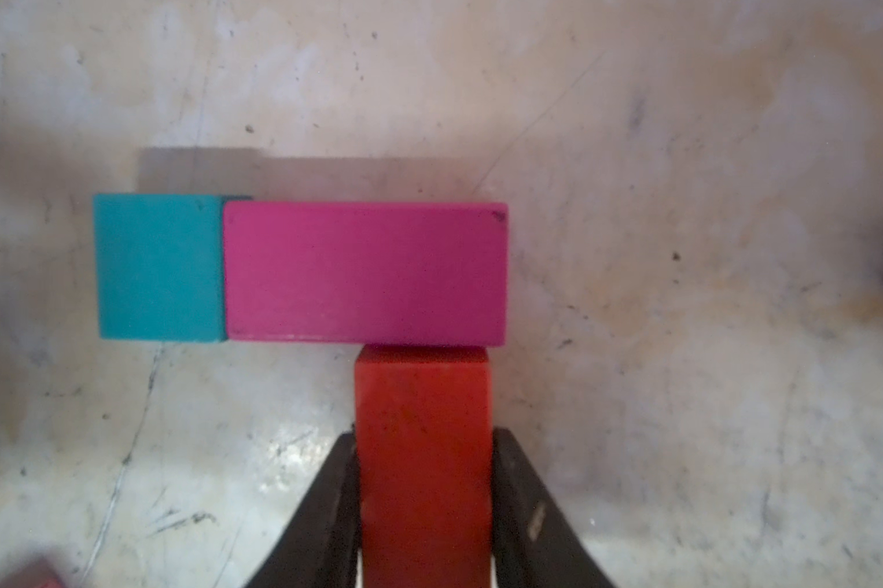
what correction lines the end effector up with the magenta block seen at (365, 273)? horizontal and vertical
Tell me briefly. I'd say 1.2 cm to the left and 4.6 cm up.
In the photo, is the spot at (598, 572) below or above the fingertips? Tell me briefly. In the photo, the spot at (598, 572) is below the fingertips.
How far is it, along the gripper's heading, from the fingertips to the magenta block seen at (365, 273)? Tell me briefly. Close to 0.8 cm.
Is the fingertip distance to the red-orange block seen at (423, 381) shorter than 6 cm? Yes
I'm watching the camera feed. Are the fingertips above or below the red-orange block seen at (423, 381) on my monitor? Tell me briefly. In the picture, the fingertips are below the red-orange block seen at (423, 381).
